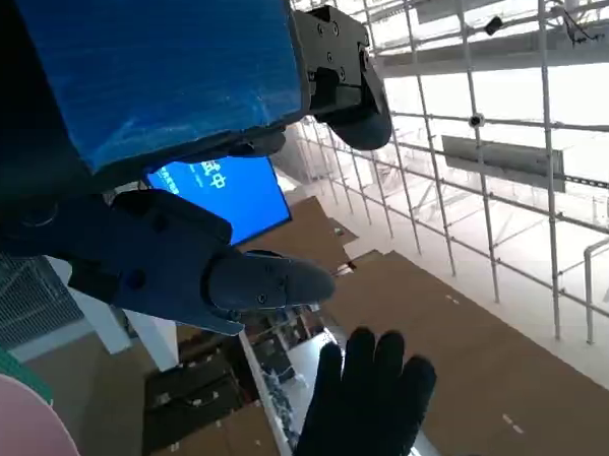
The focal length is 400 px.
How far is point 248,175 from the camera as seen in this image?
1145 millimetres

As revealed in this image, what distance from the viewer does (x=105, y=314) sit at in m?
1.002

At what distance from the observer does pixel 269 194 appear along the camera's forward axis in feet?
3.907

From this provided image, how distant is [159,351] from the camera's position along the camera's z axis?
1.061m

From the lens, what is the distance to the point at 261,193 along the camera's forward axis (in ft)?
3.842
